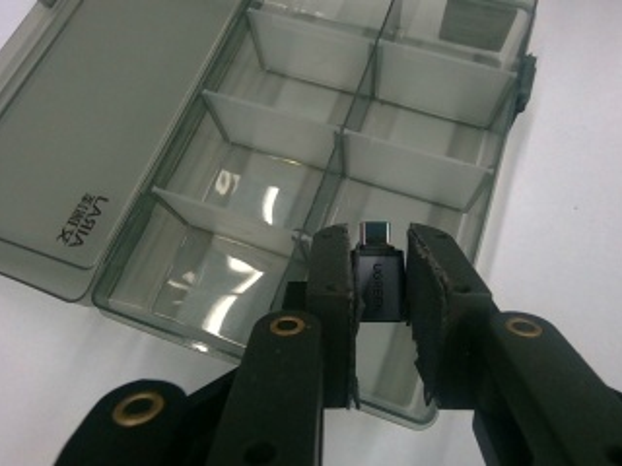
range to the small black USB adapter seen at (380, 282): 89 mm.
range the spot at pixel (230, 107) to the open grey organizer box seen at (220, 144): 36 mm.
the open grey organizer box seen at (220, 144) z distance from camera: 222 mm.
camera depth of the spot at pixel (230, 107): 189 mm.
